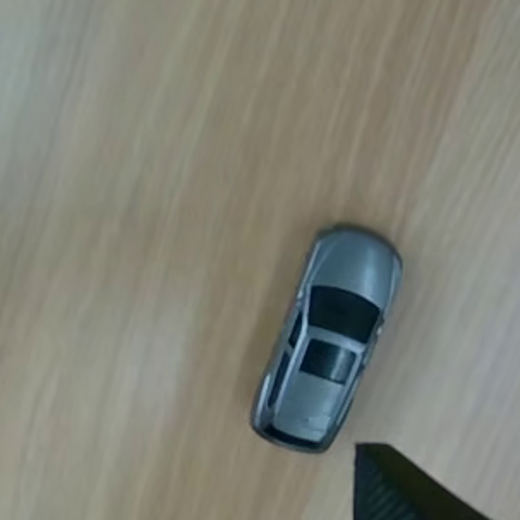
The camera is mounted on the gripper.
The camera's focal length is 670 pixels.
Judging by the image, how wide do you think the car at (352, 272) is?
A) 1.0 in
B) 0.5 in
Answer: A)
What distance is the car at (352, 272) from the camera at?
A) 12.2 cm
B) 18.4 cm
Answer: B)
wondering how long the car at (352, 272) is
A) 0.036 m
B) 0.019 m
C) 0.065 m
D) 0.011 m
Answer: C)
